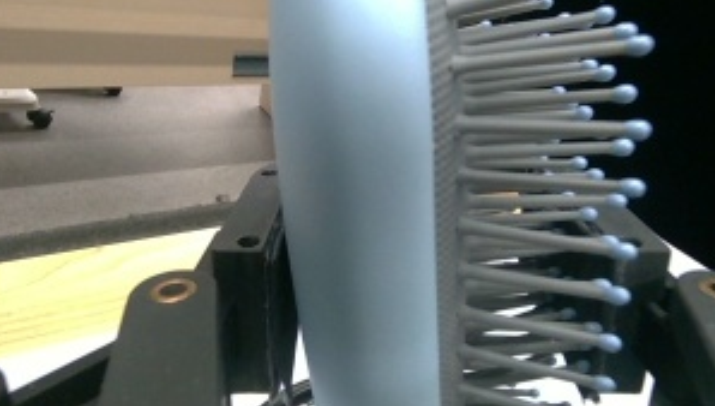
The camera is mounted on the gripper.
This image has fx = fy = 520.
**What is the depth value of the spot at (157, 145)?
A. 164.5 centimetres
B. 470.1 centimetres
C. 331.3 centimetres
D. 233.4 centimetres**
A

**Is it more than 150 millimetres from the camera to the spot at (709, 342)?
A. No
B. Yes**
A

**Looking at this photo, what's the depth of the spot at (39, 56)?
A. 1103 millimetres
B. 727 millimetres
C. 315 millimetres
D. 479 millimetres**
A

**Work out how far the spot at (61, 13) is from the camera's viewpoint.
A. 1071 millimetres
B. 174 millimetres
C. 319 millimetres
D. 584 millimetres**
A

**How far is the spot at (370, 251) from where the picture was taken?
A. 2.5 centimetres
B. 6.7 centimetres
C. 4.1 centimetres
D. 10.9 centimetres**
B

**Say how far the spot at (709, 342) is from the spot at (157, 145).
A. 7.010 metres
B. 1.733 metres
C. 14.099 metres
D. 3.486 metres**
B

